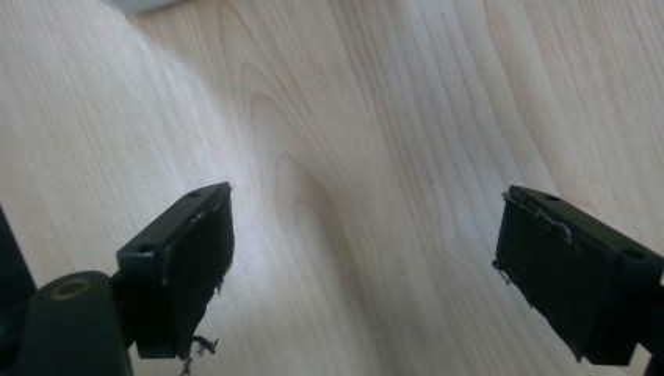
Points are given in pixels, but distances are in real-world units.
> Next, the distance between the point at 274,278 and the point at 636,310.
approx 12.8 cm
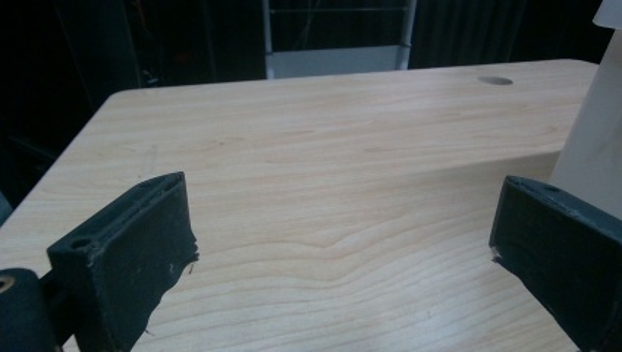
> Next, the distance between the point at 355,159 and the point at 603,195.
approx 16.7 cm
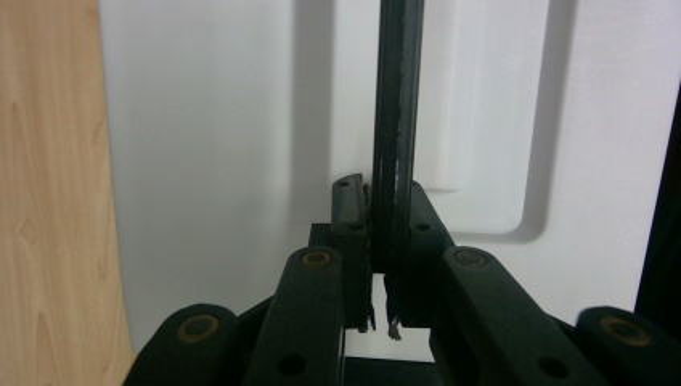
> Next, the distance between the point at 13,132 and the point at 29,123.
approx 1.5 cm
